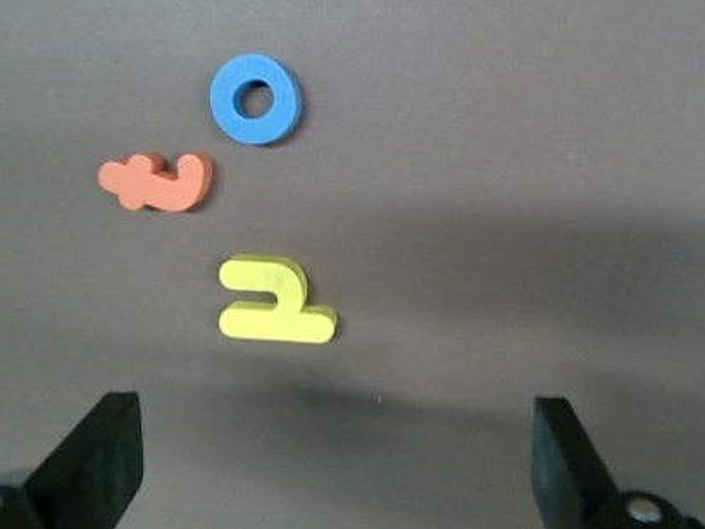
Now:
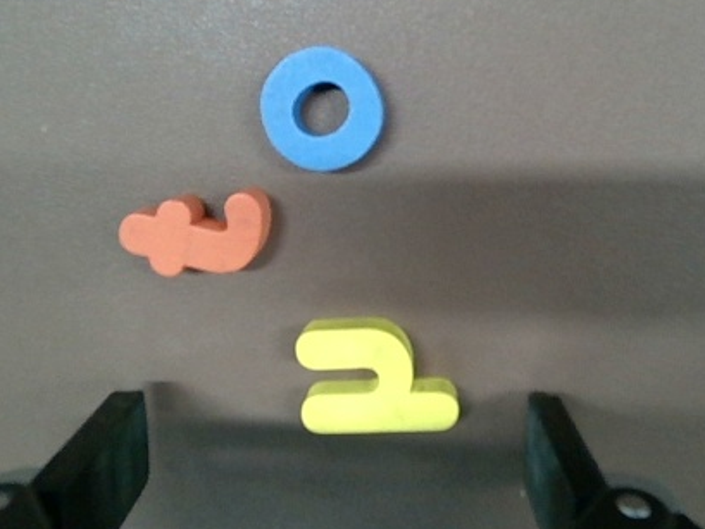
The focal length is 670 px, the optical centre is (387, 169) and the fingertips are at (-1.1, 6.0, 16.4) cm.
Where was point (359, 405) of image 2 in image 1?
[262, 319]
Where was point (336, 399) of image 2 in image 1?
[246, 313]
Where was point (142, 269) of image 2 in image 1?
[112, 203]
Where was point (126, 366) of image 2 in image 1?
[95, 276]
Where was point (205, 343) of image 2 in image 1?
[155, 263]
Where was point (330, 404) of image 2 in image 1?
[241, 316]
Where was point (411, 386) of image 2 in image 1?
[301, 309]
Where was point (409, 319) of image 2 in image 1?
[307, 260]
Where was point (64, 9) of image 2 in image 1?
[72, 4]
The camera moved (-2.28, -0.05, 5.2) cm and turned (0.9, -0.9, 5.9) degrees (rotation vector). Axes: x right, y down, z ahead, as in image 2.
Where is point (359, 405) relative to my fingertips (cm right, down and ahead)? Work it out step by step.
Match in image 1: (262, 319)
Lens distortion: small
Without the rotation = (262, 319) rotated by (-0.9, 0.9, -5.9) degrees = (289, 341)
Disparity in x = 289 - 359 = -70 px
Pixels from centre = 289 - 387 = -98 px
Depth = (focal length × move right - pixels from centre × move ahead) / disparity = (670 × (-2.28) - (-98) × 5.2) / (-70) = (-1527.6 - (-509.6)) / (-70) = -1018 / (-70) = 14.5 cm
Right of the camera = (x - centre x) × depth / focal length = (359 - 387) × 14.5 / 670 = -0.6 cm
Down from the camera = (y - centre y) × depth / focal length = (405 - 169) × 14.5 / 670 = 5.1 cm
Offset = (right, down, depth) - fingertips = (-0.6, 5.1, 14.5) - (-1.1, 6.0, 16.4) = (0.5, -0.9, -1.9) cm
If I closed now, would that point be between the fingertips? yes
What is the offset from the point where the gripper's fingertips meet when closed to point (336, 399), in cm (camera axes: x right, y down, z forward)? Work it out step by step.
Match in image 1: (246, 313)
Lens distortion: small
Without the rotation = (246, 313) rotated by (-0.9, 0.9, -5.9) degrees = (273, 337)
Disparity in x = 273 - 336 = -63 px
Pixels from centre = 273 - 387 = -114 px
Depth = (focal length × move right - pixels from centre × move ahead) / disparity = (670 × (-2.28) - (-114) × 5.2) / (-63) = (-1527.6 - (-592.8)) / (-63) = -934.8 / (-63) = 14.8 cm
Right of the camera = (x - centre x) × depth / focal length = (336 - 387) × 14.8 / 670 = -1.1 cm
Down from the camera = (y - centre y) × depth / focal length = (399 - 169) × 14.8 / 670 = 5.1 cm
Offset = (right, down, depth) - fingertips = (-1.1, 5.1, 14.8) - (-1.1, 6.0, 16.4) = (0.0, -0.9, -1.6) cm
If I closed now, would that point be between the fingertips? yes
